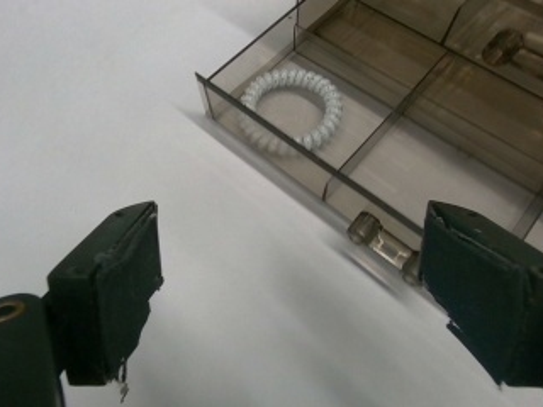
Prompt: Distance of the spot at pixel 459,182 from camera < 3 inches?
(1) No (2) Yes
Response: 1

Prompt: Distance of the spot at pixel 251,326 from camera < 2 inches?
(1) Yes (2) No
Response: 2

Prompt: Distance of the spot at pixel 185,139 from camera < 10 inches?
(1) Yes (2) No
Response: 1

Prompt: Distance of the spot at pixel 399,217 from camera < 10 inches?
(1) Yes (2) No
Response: 1

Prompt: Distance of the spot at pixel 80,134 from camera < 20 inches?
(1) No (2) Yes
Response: 2

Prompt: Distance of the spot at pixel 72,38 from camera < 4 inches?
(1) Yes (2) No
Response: 2

